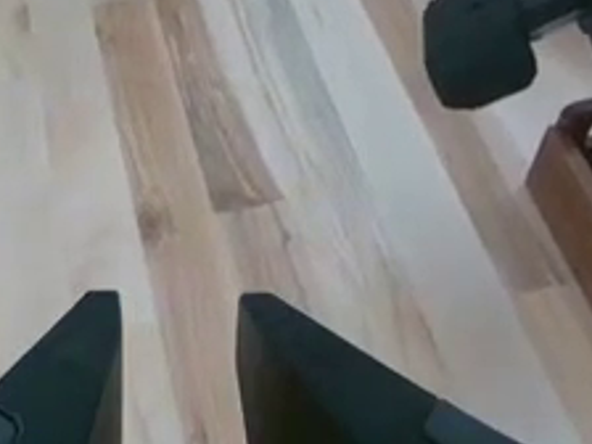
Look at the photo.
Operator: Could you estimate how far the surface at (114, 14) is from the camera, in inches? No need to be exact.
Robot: 23
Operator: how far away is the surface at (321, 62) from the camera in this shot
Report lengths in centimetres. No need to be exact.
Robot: 55
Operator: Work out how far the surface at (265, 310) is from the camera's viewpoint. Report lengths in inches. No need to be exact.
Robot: 4
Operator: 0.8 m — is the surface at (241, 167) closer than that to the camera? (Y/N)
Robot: Y
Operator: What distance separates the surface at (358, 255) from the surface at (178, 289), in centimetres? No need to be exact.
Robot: 10
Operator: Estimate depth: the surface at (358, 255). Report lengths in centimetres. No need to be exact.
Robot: 48
